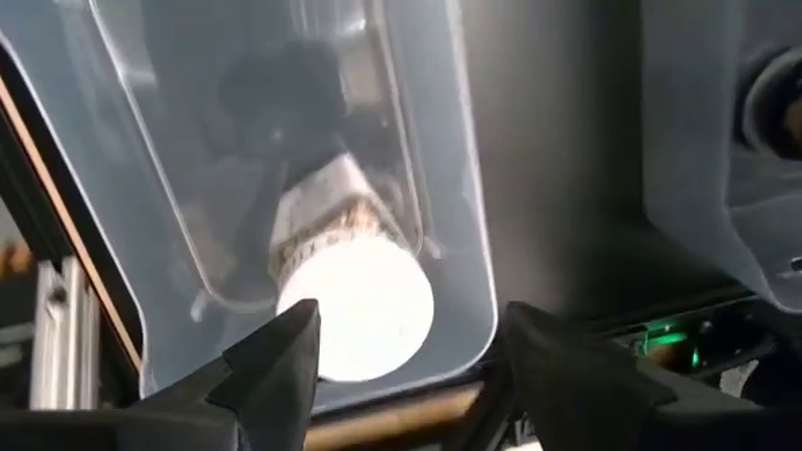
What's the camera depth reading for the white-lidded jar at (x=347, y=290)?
145 mm
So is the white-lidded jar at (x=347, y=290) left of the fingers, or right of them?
left
